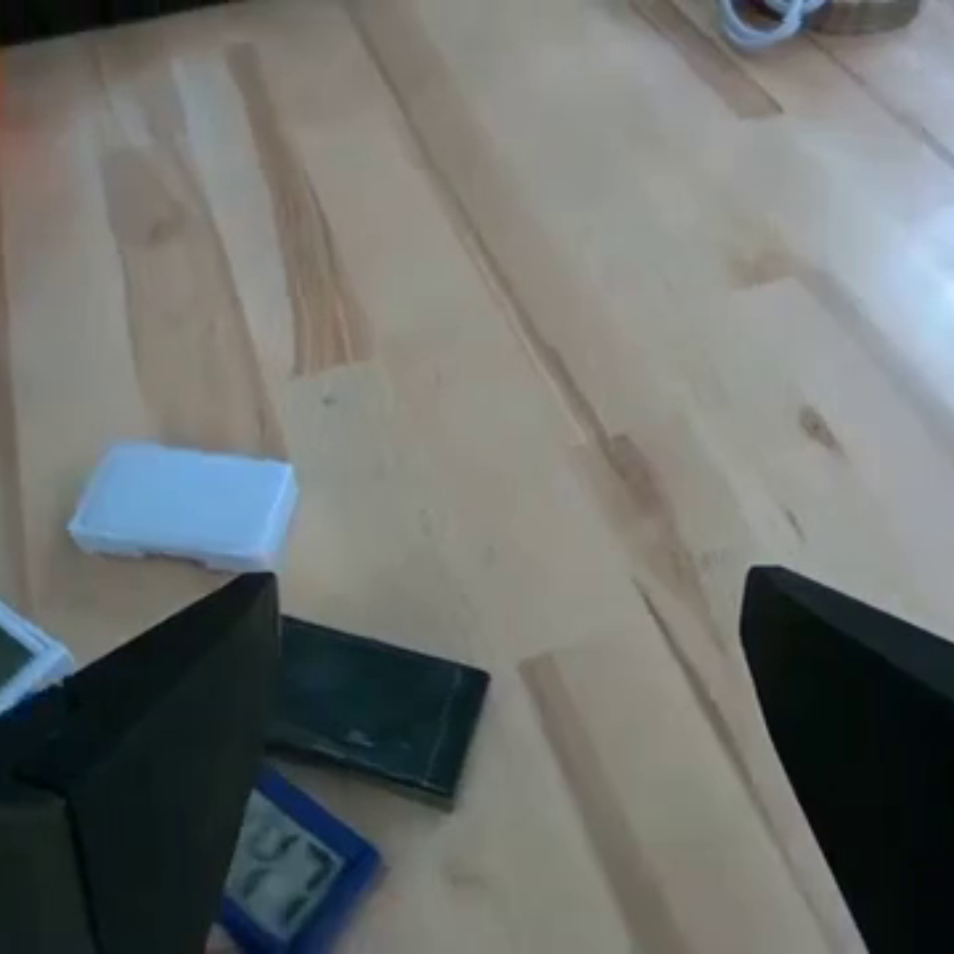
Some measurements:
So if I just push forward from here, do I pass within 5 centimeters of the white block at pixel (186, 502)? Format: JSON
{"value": false}
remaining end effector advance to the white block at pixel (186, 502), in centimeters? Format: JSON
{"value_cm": 14.8}
